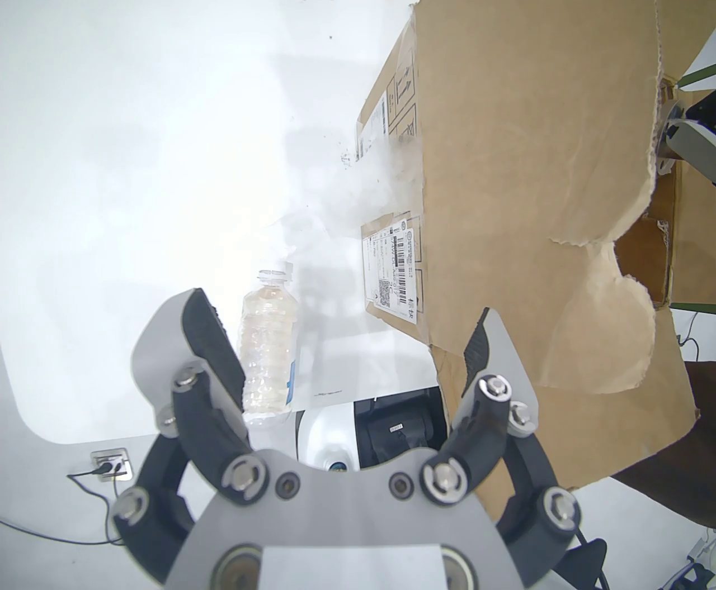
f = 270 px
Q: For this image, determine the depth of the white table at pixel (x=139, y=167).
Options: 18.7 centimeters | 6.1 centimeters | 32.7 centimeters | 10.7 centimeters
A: 32.7 centimeters
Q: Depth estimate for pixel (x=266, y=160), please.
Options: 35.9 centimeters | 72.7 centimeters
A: 35.9 centimeters
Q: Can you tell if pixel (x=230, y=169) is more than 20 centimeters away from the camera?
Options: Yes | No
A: Yes
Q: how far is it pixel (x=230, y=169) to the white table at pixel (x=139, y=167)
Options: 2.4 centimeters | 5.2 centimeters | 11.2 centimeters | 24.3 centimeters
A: 11.2 centimeters
